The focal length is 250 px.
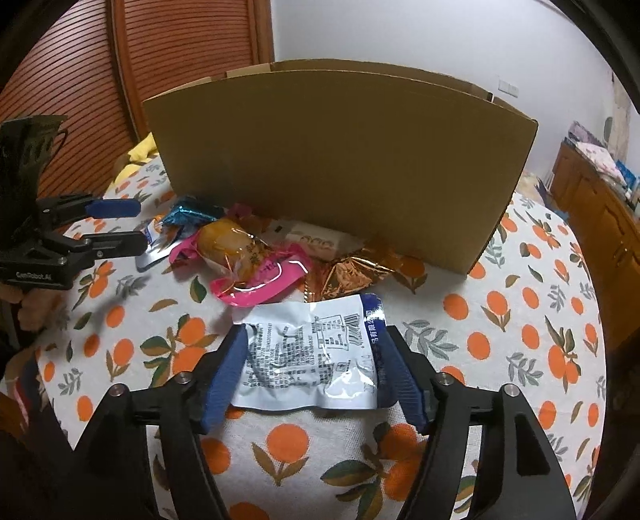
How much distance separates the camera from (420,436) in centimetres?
9.5

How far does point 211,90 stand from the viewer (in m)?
0.126

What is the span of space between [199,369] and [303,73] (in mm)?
147

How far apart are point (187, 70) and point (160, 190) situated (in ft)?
2.597

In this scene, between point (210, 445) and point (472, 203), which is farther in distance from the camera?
point (472, 203)

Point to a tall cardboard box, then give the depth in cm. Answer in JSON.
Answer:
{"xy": [340, 168], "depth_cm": 14.2}

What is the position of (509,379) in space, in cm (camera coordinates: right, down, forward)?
(12.4, 7.3, 10.6)

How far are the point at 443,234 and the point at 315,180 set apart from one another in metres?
0.093

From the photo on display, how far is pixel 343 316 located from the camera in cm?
12.8

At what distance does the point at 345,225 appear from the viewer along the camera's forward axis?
0.584ft

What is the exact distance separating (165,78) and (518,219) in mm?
1046

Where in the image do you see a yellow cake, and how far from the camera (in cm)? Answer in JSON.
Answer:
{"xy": [244, 256], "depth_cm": 14.3}

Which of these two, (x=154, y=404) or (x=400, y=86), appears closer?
(x=154, y=404)

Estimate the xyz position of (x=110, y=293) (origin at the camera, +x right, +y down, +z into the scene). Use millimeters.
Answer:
(-178, 25, 160)

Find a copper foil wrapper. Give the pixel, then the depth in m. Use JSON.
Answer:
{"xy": [352, 272], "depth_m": 0.145}

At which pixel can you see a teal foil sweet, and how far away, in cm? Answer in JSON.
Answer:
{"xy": [188, 216], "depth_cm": 18.4}

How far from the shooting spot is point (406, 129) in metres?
0.106

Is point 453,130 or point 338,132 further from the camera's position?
point 338,132

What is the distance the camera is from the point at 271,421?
106mm

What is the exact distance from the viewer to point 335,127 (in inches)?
4.81

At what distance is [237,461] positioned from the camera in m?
0.091

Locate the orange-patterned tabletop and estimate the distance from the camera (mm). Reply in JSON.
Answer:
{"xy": [520, 320], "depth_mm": 131}
